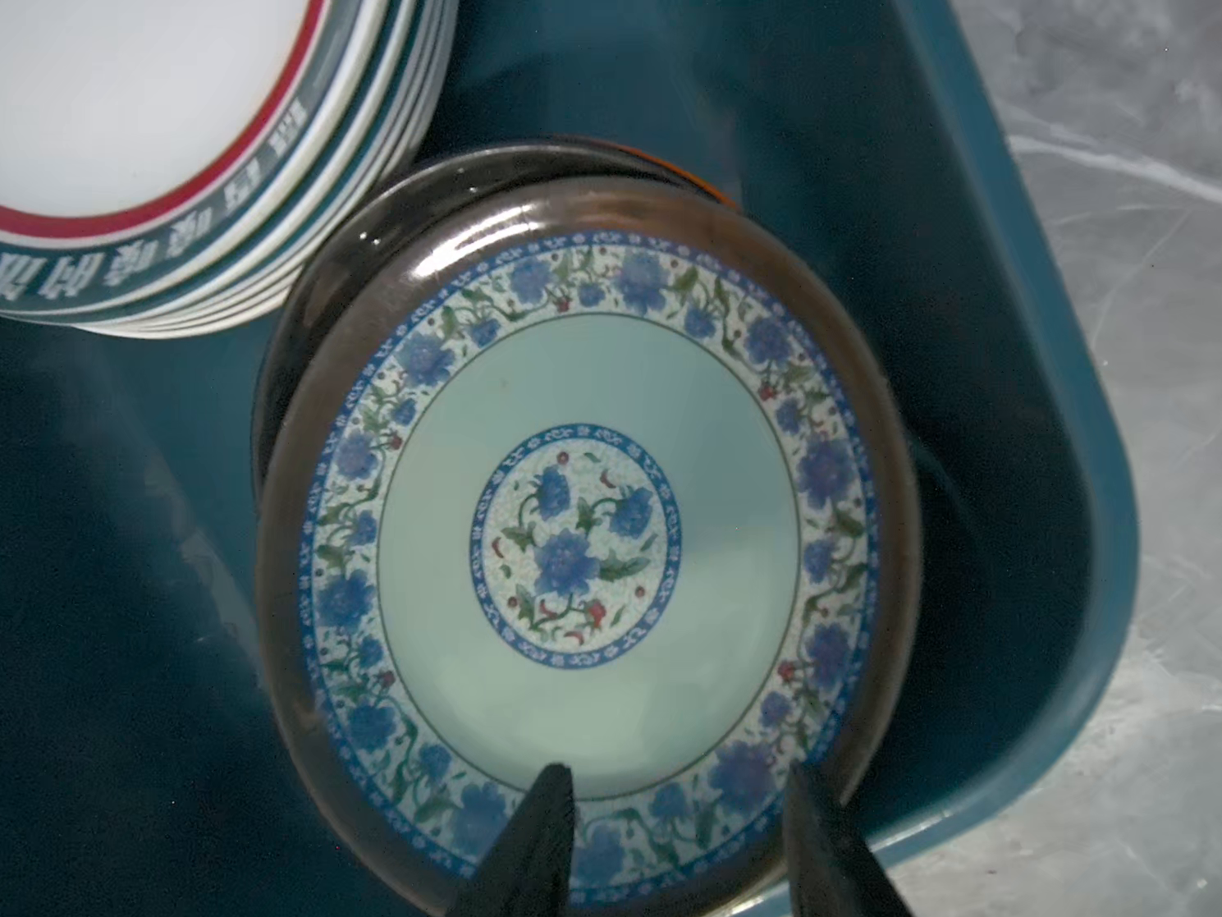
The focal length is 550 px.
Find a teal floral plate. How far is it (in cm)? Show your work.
Pixel: (589, 538)
Edges: (272, 477), (910, 642)
Apparent size = √((910 − 272)² + (642 − 477)²) = 659 px
Physical size ≈ 13.9 cm
Distance from the camera = focal length × physical size / apparent size = 550 × 13.9 / 659 = 11.6 cm
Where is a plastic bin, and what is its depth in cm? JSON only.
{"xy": [124, 846], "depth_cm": 14.1}
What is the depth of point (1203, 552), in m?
0.161
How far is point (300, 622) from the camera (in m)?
0.122
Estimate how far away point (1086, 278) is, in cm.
15.4
